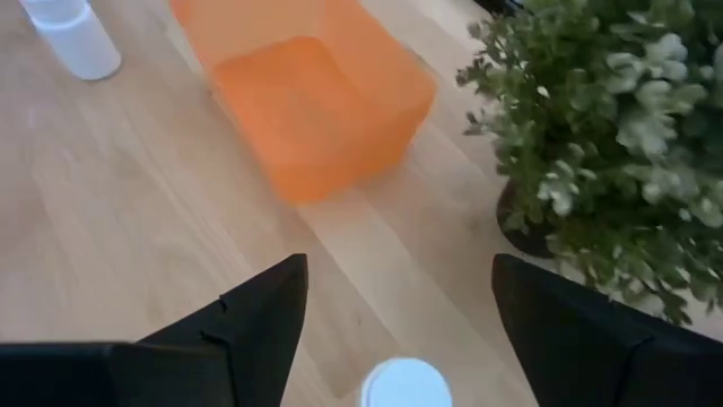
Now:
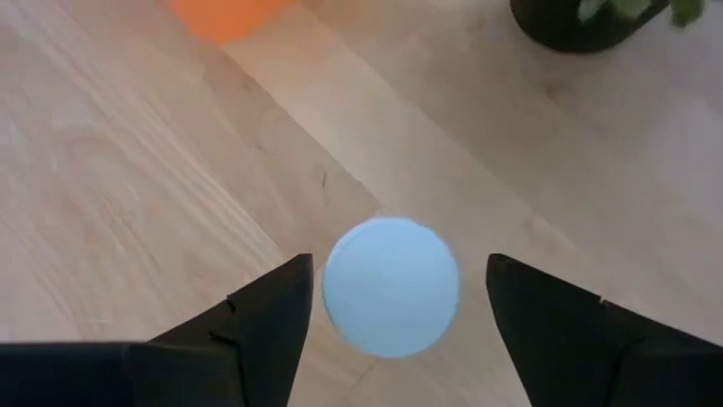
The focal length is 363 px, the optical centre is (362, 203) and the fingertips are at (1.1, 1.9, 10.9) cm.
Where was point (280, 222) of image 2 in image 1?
[323, 350]
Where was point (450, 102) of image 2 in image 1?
[451, 275]
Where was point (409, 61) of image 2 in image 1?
[426, 241]
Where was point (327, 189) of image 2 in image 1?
[361, 327]
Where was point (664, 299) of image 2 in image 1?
out of view
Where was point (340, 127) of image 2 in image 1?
[374, 281]
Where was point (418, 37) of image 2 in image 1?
[433, 226]
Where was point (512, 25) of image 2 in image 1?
[497, 230]
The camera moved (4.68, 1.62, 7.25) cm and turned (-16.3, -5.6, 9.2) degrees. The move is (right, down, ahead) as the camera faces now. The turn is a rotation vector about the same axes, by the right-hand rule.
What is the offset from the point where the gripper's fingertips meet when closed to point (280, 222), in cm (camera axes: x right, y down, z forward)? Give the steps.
In image 1: (323, 350)
Lens distortion: small
Without the rotation = (323, 350) rotated by (16.3, 5.6, -9.2) degrees = (374, 241)
Disparity in x = 374 - 280 = 94 px
Pixels from centre = 374 - 362 = 12 px
Depth = (focal length · move right - pixels from centre · move ahead) / disparity = (363 · 4.68 - 12 · 7.25) / 94 = (1698.84 - 87) / 94 = 1611.84 / 94 = 17.1 cm
Right of the camera = (x - centre x) · depth / focal length = (280 - 362) · 17.1 / 363 = -3.9 cm
Down from the camera = (y - centre y) · depth / focal length = (222 - 203) · 17.1 / 363 = 0.9 cm
From the fingertips = (right, down, depth) - fingertips = (-3.9, 0.9, 17.1) - (1.1, 1.9, 10.9) = (-5.0, -1.0, 6.2) cm
If I closed now, would that point be between the fingertips? no
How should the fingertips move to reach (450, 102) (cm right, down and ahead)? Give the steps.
In image 1: (451, 275)
Lens distortion: small
Without the rotation = (451, 275) rotated by (16.3, 5.6, -9.2) degrees = (491, 153)
Disparity in y = 153 - 102 = 51 px
Pixels from centre = 153 - 203 = -50 px
Depth = (focal length · move down - pixels from centre · move ahead) / disparity = (363 · 1.62 - (-50) · 7.25) / 51 = (588.06 - (-362.5)) / 51 = 950.56 / 51 = 18.6 cm
Right of the camera = (x - centre x) · depth / focal length = (450 - 362) · 18.6 / 363 = 4.5 cm
Down from the camera = (y - centre y) · depth / focal length = (102 - 203) · 18.6 / 363 = -5.2 cm
From the fingertips = (right, down, depth) - fingertips = (4.5, -5.2, 18.6) - (1.1, 1.9, 10.9) = (3.4, -7.1, 7.7) cm
If I closed now, would that point be between the fingertips? no
